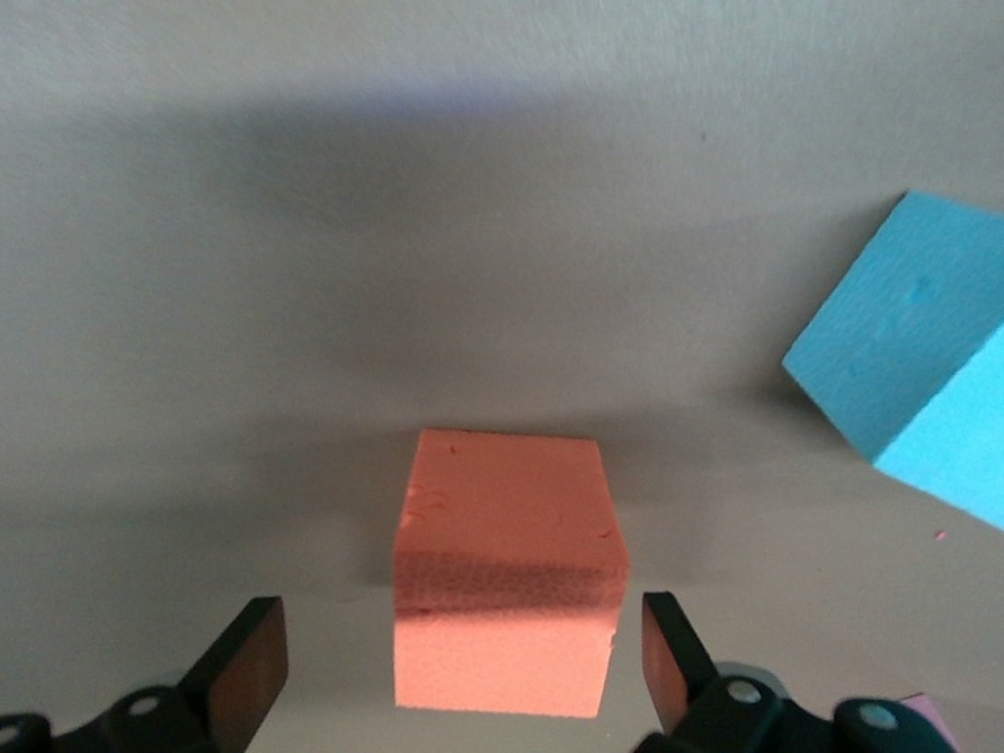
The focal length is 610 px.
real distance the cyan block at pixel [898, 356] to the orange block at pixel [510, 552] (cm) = 10.6
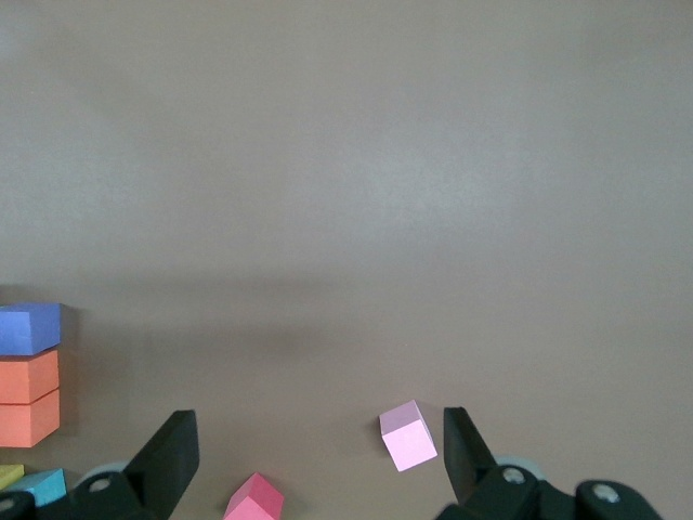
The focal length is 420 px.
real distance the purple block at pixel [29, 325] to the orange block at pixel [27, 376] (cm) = 7.2
